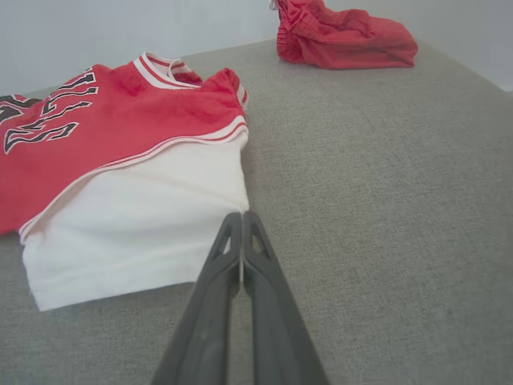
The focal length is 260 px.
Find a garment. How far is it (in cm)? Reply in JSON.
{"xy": [346, 39], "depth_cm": 27.1}
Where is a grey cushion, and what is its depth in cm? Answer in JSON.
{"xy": [419, 186], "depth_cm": 17.8}
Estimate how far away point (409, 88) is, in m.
0.258
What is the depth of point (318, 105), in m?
0.249
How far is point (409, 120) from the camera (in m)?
0.225
